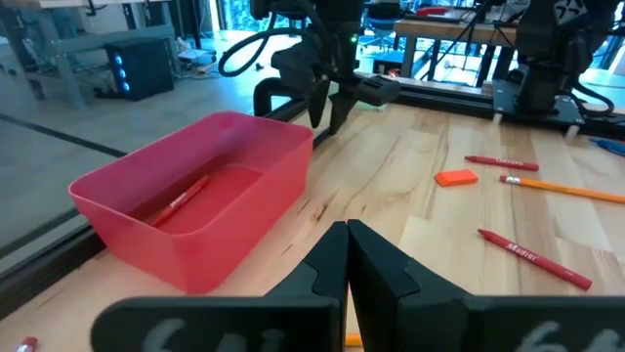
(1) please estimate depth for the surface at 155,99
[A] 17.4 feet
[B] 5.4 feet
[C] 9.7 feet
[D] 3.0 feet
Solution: C
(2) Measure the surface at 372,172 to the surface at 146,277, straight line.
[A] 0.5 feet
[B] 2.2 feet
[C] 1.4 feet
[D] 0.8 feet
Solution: D
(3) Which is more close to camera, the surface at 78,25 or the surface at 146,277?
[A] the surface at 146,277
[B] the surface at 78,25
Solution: A
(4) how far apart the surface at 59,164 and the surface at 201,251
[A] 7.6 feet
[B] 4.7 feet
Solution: A
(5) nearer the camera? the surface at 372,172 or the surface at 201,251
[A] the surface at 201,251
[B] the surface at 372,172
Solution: A
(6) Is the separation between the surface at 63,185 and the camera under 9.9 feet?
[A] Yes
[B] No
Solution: A
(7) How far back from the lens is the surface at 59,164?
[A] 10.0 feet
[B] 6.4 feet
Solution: B
